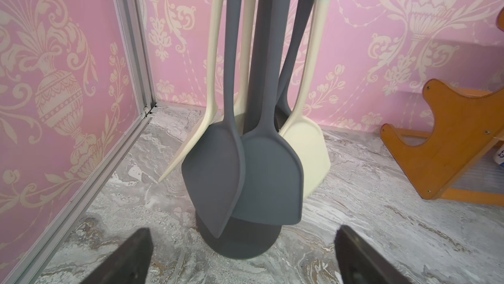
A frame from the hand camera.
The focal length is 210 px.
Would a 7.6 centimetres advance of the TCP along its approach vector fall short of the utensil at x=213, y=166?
yes
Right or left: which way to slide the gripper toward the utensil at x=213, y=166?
left
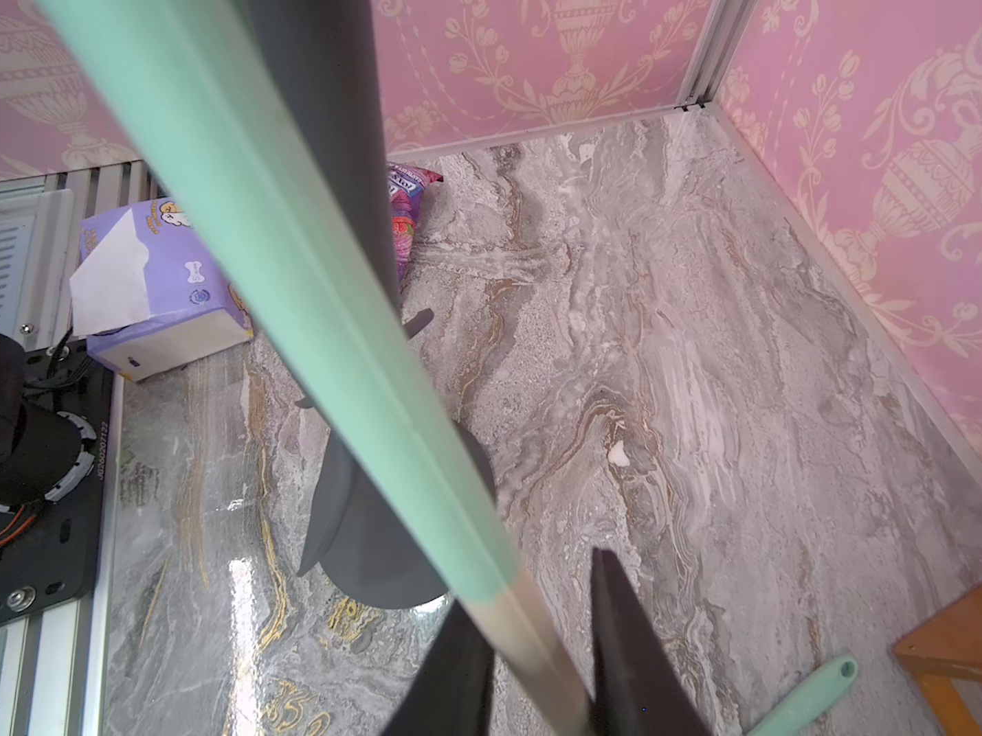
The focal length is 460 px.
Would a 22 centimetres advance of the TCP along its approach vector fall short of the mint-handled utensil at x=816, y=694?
no
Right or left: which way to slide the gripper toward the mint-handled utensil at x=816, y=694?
right
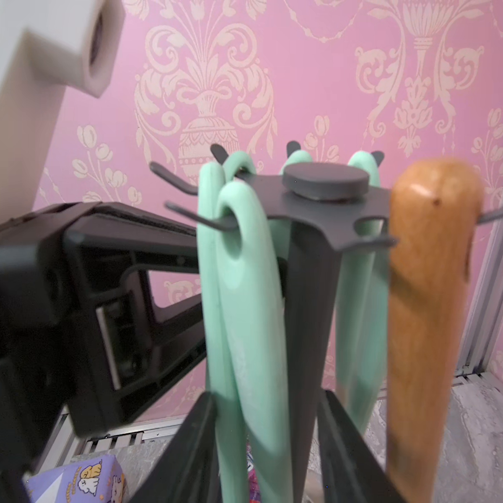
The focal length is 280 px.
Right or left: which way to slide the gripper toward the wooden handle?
right
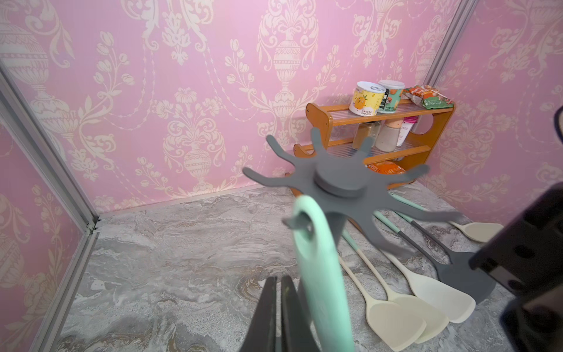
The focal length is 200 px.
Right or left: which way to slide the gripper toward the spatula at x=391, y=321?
right
